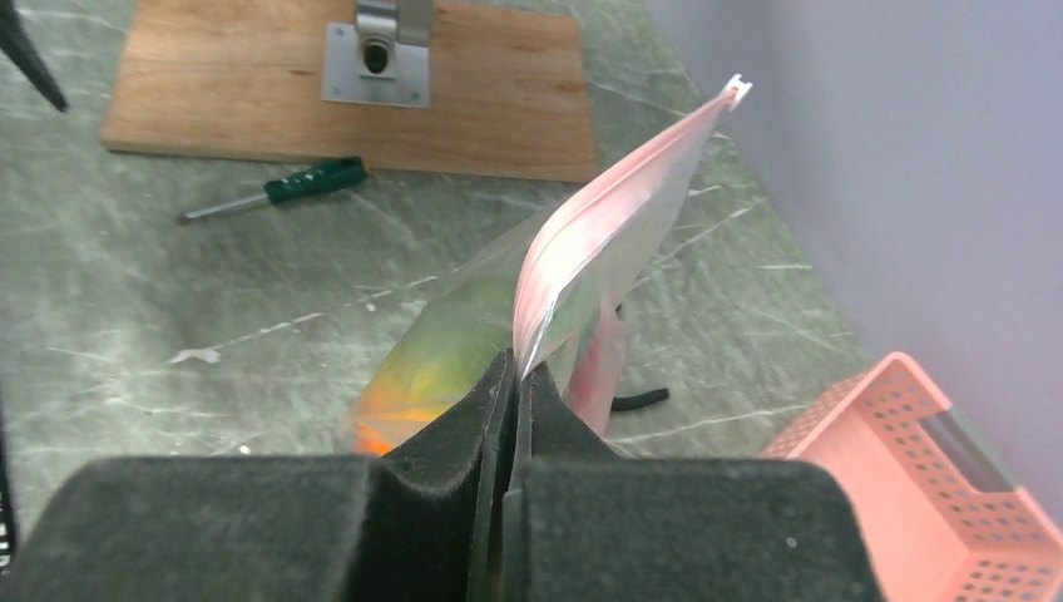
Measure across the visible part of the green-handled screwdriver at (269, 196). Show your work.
True size ~ 14.2 cm
Opposite edges: (206, 218), (368, 164)
Apparent size = sqrt((368 - 206)**2 + (218 - 164)**2) = 171 px
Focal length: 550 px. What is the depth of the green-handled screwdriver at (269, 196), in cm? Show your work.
Depth = focal length * true size / apparent size = 550 * 14.2 / 171 = 45.7 cm
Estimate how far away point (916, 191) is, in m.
0.47
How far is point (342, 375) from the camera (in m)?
0.44
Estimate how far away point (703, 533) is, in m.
0.03
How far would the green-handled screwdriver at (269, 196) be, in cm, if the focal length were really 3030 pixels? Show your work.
Depth = focal length * true size / apparent size = 3030 * 14.2 / 171 = 251.6 cm
